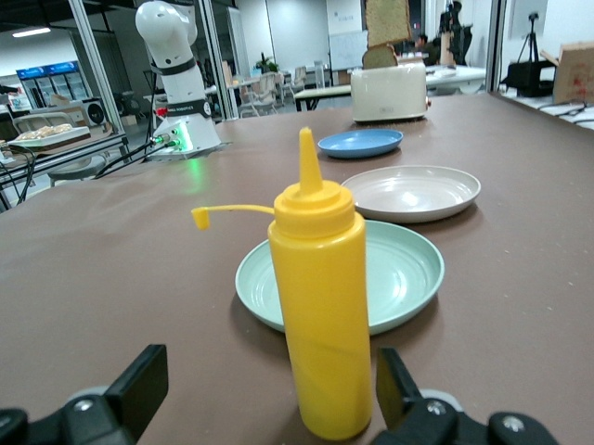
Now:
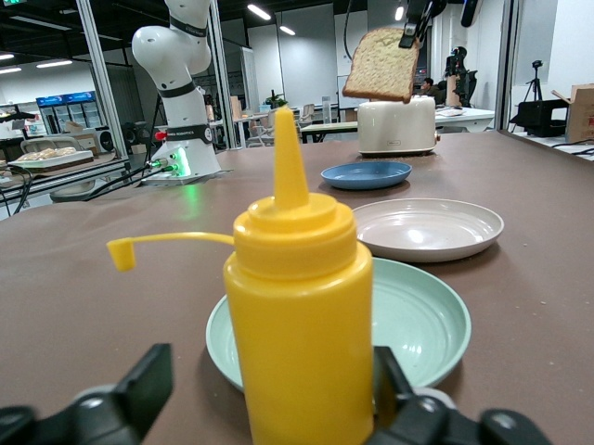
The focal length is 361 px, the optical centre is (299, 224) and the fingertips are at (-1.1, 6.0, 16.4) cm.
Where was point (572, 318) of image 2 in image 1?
[527, 262]
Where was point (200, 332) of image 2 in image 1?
[228, 285]
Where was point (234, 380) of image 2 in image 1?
[264, 317]
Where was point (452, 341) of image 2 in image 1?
[430, 281]
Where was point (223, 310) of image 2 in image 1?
[247, 265]
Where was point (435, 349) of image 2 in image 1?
[417, 287]
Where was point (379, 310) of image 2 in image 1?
[372, 262]
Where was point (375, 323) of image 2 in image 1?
[369, 270]
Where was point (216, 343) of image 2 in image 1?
[244, 291]
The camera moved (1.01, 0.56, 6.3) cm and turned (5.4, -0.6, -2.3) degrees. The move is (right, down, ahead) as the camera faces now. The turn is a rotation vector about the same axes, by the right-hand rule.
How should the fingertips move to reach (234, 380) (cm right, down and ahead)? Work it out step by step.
Same point in image 1: (264, 317)
Lens distortion: small
Corrected for the turn = (264, 317) rotated by (-5.4, 0.6, 2.3) degrees = (262, 353)
Parallax in x = 262 - 234 = 28 px
Pixels from centre = 262 - 299 = -37 px
Depth = (focal length * move right - pixels from centre * move ahead) / parallax = (361 * 1.01 - (-37) * 6.3) / 28 = (364.61 - (-233.1)) / 28 = 597.71 / 28 = 21.3 cm
Right of the camera ≈ -3.9 cm
Down from the camera ≈ 9.4 cm
Offset = (right, down, depth) - fingertips = (-3.9, 9.4, 21.3) - (-1.1, 6.0, 16.4) = (-2.8, 3.4, 4.9) cm
Would the fingertips close on that exact spot? no
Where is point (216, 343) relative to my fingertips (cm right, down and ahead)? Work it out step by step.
Same point in image 1: (244, 291)
Lens distortion: small
Corrected for the turn = (244, 291) rotated by (-5.4, 0.6, 2.3) degrees = (243, 325)
Parallax in x = 243 - 216 = 27 px
Pixels from centre = 243 - 299 = -56 px
Depth = (focal length * move right - pixels from centre * move ahead) / parallax = (361 * 1.01 - (-56) * 6.3) / 27 = (364.61 - (-352.8)) / 27 = 717.41 / 27 = 26.6 cm
Right of the camera = (x - centre x) * depth / focal length = (216 - 299) * 26.6 / 361 = -6.1 cm
Down from the camera = (y - centre y) * depth / focal length = (343 - 224) * 26.6 / 361 = 8.8 cm
Offset = (right, down, depth) - fingertips = (-6.1, 8.8, 26.6) - (-1.1, 6.0, 16.4) = (-5.0, 2.8, 10.2) cm
Would the fingertips close on that exact spot? no
